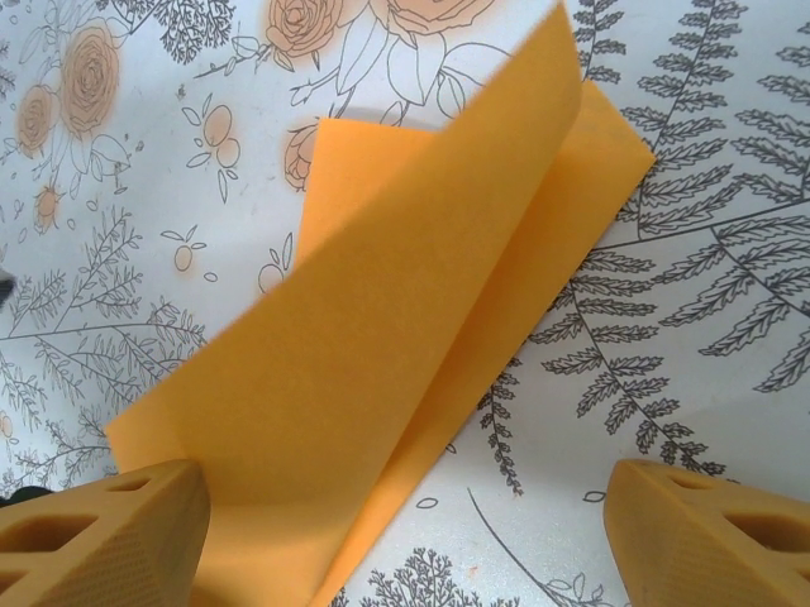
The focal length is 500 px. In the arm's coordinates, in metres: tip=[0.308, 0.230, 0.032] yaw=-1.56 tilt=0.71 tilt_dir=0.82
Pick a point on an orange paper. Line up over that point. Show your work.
Orange paper: pixel (317, 411)
Spot straight below the gripper: (456, 457)
Offset right in the picture ~ -0.015 m
Offset up in the picture ~ 0.014 m
Picture right, in the arm's axes = (cos(yaw), sin(yaw)) = (cos(-1.56), sin(-1.56)) = (0.011, -1.000)
Picture up, in the arm's axes = (-sin(yaw), cos(yaw)) = (1.000, 0.011)
Move = offset right * picture right + offset up * picture up = -0.015 * (0.011, -1.000) + 0.014 * (1.000, 0.011) = (0.014, 0.015) m
Goal = tip + move = (0.308, 0.230) + (0.014, 0.015) = (0.322, 0.245) m
Length of the move = sqrt(0.014**2 + 0.015**2) = 0.021 m
Already lined up (within 0.02 m)? 0.021 >= 0.02, so no
